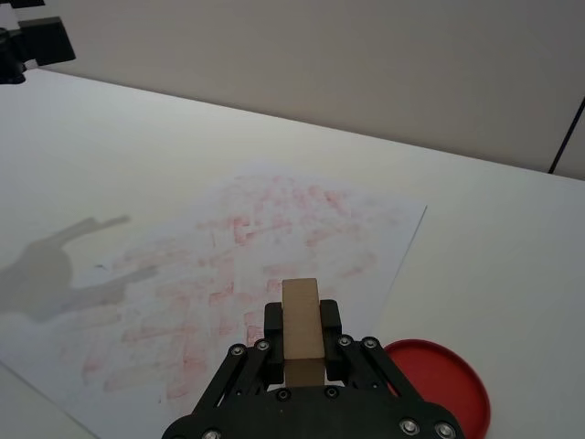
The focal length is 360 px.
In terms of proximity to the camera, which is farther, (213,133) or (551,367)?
(213,133)

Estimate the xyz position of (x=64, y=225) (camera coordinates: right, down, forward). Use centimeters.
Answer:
(-20.2, 0.5, 31.3)

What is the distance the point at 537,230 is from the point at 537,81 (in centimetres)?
17.1

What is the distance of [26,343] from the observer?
21.5 cm

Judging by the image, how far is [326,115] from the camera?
50.8cm

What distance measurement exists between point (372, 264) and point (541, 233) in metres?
0.161

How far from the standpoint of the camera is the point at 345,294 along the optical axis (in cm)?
25.0

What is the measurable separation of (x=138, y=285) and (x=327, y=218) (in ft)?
0.539

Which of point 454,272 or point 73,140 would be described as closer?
point 454,272

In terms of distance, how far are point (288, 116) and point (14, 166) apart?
0.349 meters

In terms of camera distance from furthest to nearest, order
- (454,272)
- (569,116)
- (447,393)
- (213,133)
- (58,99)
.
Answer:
(58,99), (213,133), (569,116), (454,272), (447,393)

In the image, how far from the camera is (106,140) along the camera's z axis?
0.457 meters

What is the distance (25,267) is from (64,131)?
0.282 m

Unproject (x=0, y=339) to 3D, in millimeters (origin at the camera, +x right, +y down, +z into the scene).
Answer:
(-180, 74, 218)

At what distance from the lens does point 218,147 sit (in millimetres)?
440

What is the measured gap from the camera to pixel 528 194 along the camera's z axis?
36.1 centimetres

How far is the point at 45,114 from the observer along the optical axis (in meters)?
0.527

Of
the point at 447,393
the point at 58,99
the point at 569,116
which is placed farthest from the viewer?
the point at 58,99

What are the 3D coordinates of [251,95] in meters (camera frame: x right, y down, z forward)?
(-0.065, -0.189, 0.547)

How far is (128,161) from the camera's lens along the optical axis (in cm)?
41.0

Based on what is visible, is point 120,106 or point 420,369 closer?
point 420,369

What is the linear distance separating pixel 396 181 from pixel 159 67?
455 mm

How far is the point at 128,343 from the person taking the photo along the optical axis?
0.215 meters
